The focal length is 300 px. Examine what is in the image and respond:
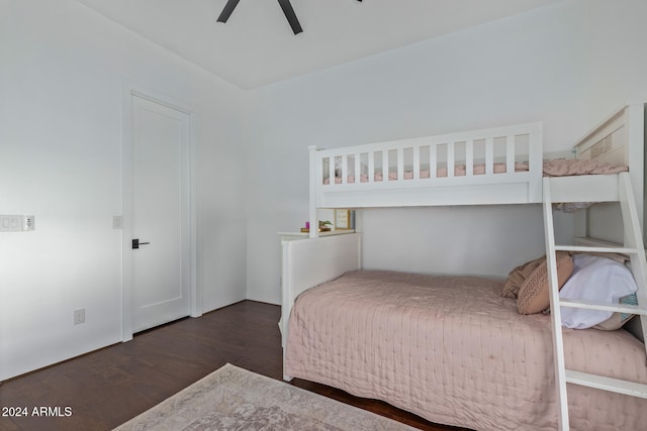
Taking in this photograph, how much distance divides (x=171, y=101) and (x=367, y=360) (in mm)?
2943

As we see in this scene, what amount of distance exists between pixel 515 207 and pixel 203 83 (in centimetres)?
337

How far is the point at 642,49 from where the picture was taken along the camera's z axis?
2.10 metres

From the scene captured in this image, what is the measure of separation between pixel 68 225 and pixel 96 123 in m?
0.84

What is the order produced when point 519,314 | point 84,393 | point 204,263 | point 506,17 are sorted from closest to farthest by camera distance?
1. point 519,314
2. point 84,393
3. point 506,17
4. point 204,263

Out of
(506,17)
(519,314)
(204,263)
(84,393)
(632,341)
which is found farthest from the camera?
(204,263)

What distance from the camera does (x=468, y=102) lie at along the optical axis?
2.66 m

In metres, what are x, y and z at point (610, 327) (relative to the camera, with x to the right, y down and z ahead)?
(1.29, 0.50, 1.34)

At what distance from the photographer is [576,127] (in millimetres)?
2305

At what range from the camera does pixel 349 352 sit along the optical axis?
1733 mm

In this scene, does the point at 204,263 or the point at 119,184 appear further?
the point at 204,263

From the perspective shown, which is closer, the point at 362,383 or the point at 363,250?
the point at 362,383

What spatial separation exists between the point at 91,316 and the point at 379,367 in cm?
227

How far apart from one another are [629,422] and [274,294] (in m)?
3.07

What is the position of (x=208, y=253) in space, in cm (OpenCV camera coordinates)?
(-130, 44, 338)

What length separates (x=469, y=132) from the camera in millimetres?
1793

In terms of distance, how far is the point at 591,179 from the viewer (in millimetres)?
1481

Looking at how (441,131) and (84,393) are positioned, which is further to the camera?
(441,131)

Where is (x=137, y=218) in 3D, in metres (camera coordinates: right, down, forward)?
(-1.73, 0.03, 2.78)

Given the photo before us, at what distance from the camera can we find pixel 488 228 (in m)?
2.59

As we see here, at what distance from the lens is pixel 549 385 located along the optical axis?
4.26ft

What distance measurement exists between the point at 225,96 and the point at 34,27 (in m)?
1.75

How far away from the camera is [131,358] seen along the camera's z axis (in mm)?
2244
